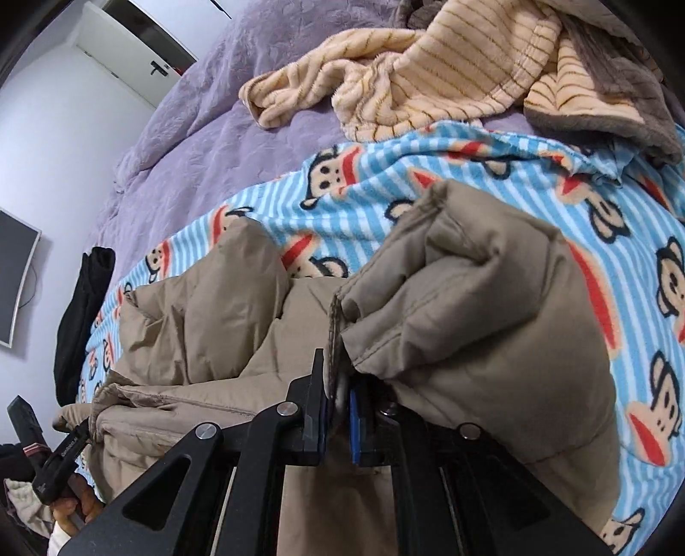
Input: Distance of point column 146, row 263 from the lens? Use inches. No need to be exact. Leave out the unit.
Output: 13
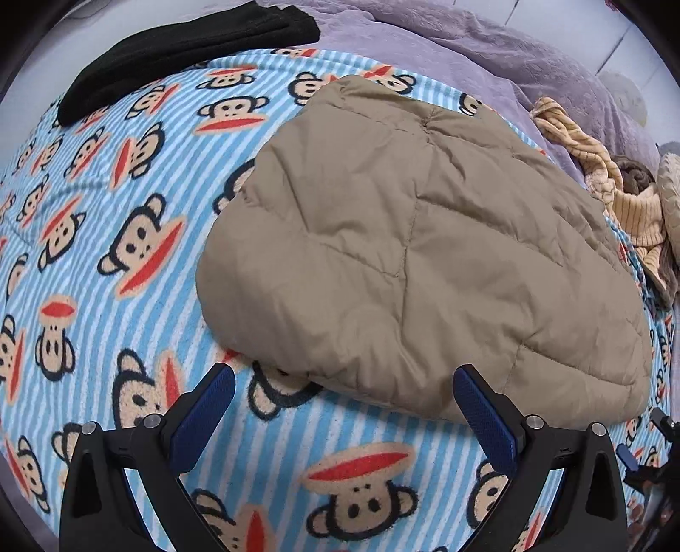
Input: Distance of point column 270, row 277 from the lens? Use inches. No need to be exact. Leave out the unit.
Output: 5
